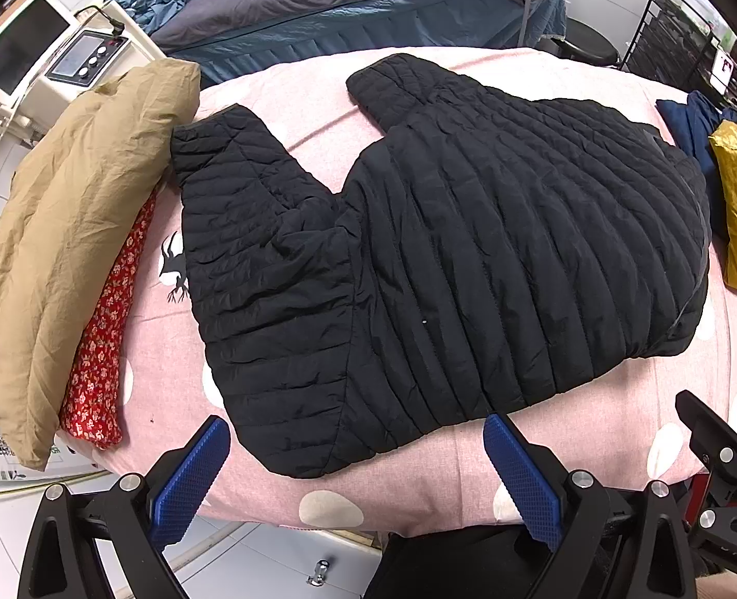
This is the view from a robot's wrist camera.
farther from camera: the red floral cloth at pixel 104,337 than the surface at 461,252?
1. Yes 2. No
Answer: 1. Yes
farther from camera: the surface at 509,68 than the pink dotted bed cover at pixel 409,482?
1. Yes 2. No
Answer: 1. Yes
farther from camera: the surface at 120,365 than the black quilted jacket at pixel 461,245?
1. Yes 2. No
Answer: 1. Yes
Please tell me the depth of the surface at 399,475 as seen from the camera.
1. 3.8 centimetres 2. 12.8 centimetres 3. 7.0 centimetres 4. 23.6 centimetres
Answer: 4. 23.6 centimetres
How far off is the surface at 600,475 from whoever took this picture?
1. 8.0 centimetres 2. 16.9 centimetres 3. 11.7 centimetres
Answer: 2. 16.9 centimetres
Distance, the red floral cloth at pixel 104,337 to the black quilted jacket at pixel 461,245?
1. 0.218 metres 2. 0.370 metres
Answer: 2. 0.370 metres
